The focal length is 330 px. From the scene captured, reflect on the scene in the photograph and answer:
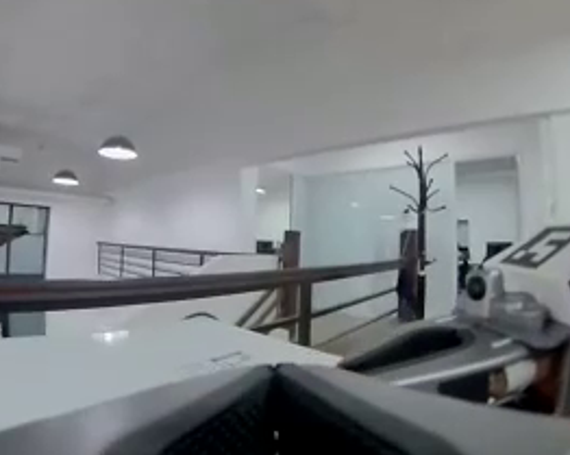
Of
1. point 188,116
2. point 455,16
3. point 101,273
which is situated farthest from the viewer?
point 101,273

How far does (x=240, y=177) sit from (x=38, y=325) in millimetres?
5849

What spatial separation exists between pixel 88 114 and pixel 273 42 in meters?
3.938

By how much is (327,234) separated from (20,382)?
5.208m

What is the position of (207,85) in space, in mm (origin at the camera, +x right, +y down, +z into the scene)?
(-1159, -2152, 4617)

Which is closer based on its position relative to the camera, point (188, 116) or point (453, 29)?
point (453, 29)

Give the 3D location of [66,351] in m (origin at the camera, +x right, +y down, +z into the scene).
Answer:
(-0.274, 0.161, 0.353)

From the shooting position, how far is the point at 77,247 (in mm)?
6235

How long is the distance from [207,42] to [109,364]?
431.3 centimetres

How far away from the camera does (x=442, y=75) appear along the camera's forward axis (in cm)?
270.4

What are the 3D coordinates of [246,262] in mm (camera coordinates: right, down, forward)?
(-408, 379, 3503)

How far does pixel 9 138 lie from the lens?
527.3 centimetres

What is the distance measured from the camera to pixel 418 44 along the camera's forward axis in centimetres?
282.4

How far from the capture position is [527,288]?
185 mm

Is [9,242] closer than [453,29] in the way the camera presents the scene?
No

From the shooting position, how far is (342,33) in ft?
10.865

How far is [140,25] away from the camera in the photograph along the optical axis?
3.286 m

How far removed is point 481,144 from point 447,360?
15.971 feet

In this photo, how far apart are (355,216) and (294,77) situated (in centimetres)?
236.7

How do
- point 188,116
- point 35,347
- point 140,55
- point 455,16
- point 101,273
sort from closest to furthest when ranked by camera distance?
1. point 35,347
2. point 455,16
3. point 140,55
4. point 188,116
5. point 101,273

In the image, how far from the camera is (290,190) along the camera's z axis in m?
5.403

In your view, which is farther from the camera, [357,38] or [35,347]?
[357,38]

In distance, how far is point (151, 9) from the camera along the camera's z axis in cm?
306.6
